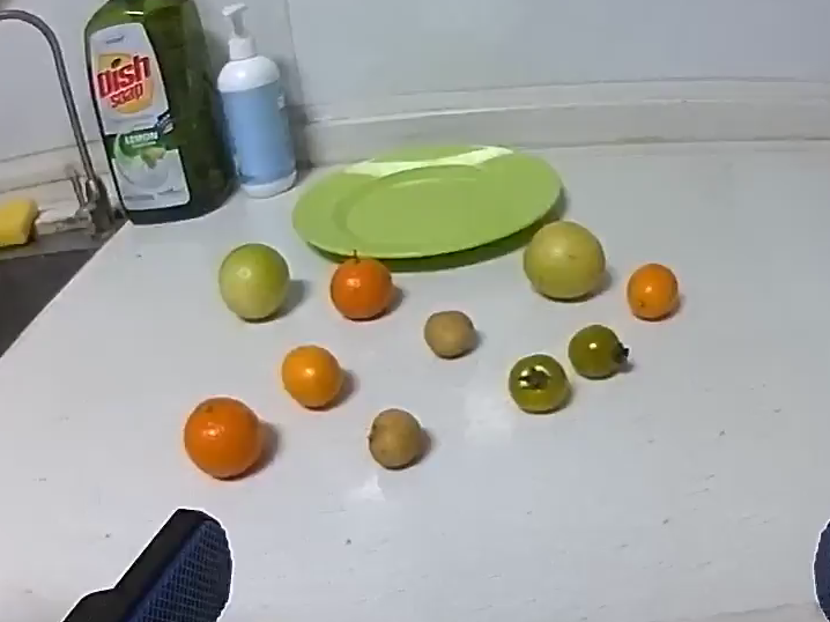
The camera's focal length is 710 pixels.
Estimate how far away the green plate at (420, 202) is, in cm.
58.3
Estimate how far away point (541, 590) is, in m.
0.272
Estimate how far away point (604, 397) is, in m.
0.374
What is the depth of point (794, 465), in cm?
31.8
